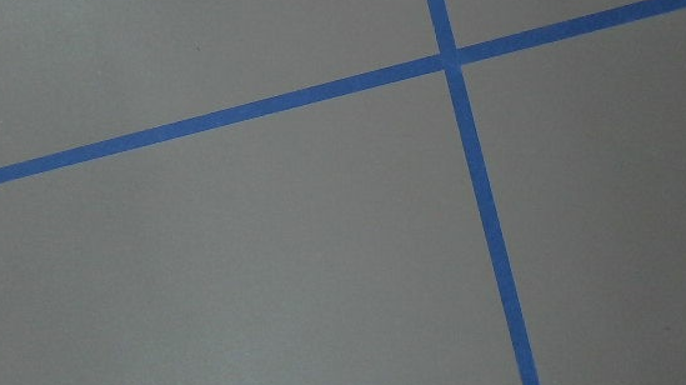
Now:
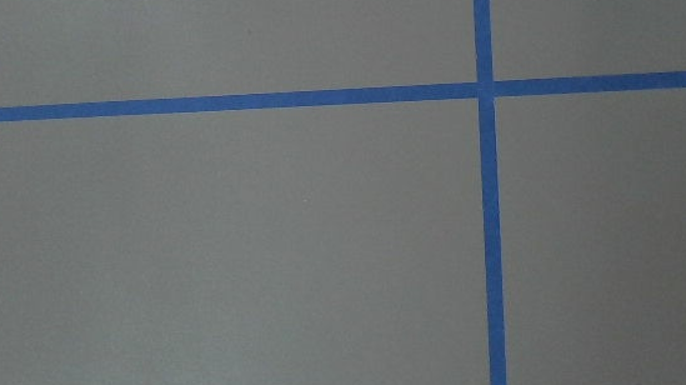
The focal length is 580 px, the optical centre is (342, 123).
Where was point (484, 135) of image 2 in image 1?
[457, 106]
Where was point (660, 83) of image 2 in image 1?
[627, 16]
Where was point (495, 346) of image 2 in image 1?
[510, 317]
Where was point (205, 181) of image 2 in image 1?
[187, 209]
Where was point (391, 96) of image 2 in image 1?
[356, 85]
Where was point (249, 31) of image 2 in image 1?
[198, 48]
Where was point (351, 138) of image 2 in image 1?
[324, 135]
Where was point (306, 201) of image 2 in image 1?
[292, 209]
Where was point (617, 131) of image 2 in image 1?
[593, 75]
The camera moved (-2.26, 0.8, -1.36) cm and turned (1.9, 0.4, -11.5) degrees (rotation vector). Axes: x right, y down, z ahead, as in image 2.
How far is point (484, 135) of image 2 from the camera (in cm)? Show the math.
Same point in image 1: (457, 106)
Lens distortion: small
Without the rotation = (457, 106) rotated by (-1.9, -0.4, 11.5) degrees = (452, 148)
Parallax in x = 452 - 484 = -32 px
Pixels from centre = 452 - 342 = 110 px
Depth = (focal length * move right - pixels from centre * move ahead) / parallax = (580 * (-2.26) - 110 * (-1.36)) / (-32) = (-1310.8 - (-149.6)) / (-32) = -1161.2 / (-32) = 36.3 cm
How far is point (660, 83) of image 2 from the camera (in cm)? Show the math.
Same point in image 1: (627, 16)
Lens distortion: small
Without the rotation = (627, 16) rotated by (-1.9, -0.4, 11.5) degrees = (634, 94)
Parallax in x = 634 - 660 = -26 px
Pixels from centre = 634 - 342 = 292 px
Depth = (focal length * move right - pixels from centre * move ahead) / parallax = (580 * (-2.26) - 292 * (-1.36)) / (-26) = (-1310.8 - (-397.12)) / (-26) = -913.68 / (-26) = 35.1 cm
